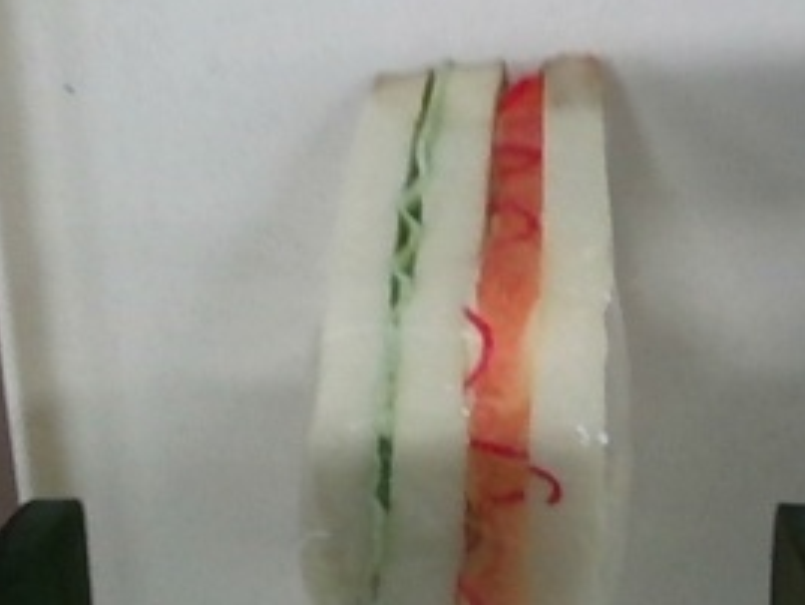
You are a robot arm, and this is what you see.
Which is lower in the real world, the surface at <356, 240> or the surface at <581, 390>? surface at <356, 240>
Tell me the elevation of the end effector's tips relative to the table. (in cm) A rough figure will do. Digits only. 9
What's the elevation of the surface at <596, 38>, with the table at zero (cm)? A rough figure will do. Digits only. 0
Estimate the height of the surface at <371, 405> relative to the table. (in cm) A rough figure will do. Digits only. 7
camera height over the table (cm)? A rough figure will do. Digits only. 24
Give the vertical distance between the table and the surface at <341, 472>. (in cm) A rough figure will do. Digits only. 8
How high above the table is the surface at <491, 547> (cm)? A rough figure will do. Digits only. 8
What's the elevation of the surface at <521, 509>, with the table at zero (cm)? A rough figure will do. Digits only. 8
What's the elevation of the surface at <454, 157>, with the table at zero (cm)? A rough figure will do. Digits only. 3
